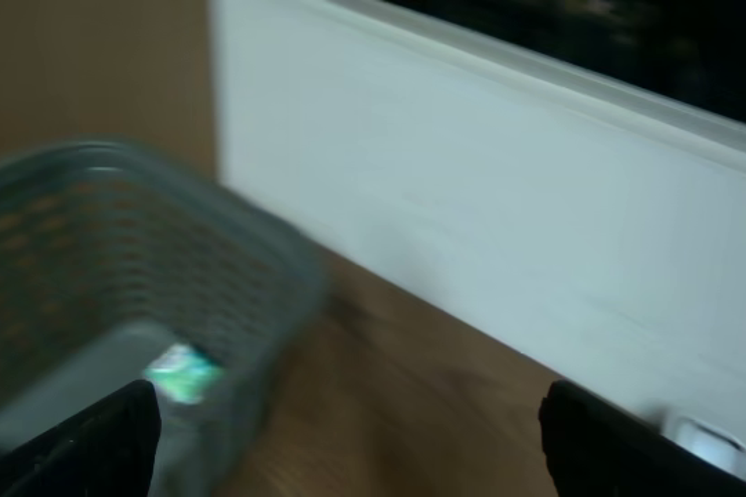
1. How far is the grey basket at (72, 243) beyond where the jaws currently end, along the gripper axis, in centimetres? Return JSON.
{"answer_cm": 33.3}
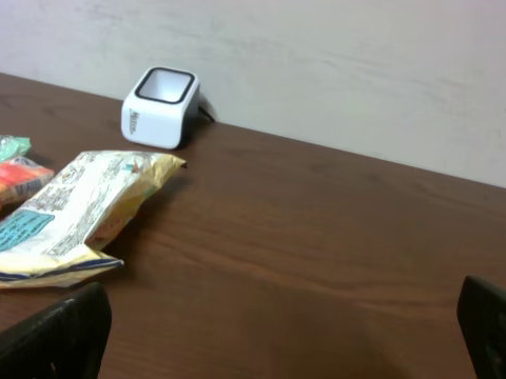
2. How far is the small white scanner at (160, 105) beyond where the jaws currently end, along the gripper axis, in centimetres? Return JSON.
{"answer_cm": 41.3}
